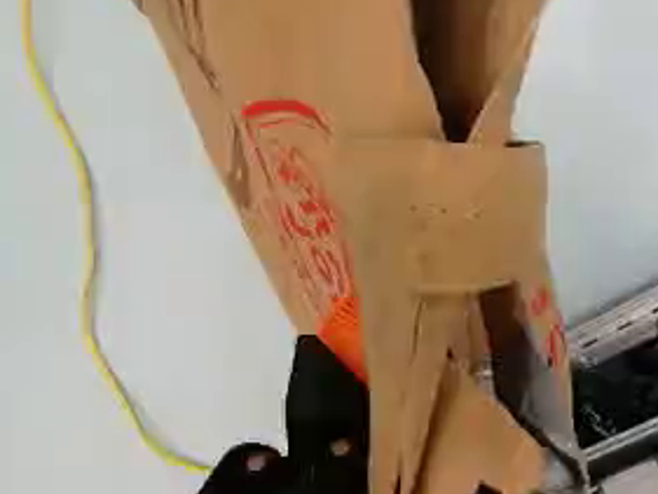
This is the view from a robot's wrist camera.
- What is the depth value of the surface at (15, 111)? I need it in cm.
- Approximately 92.0 cm.
- Find the depth of the surface at (617, 104). I need it in cm.
- Its depth is about 71.9 cm.
- What is the true 3D distance from the surface at (595, 80) to the surface at (614, 490)? I need it in cm.
- About 51.6 cm apart.
- Tell me if the surface at (48, 272) is nearer to the camera than 200 cm. Write 1 for yes and 0 for no.
- 1
- Estimate the real-world distance between the surface at (652, 73) and the surface at (617, 104). I need it in cm.
- Best guess: 5.7 cm.
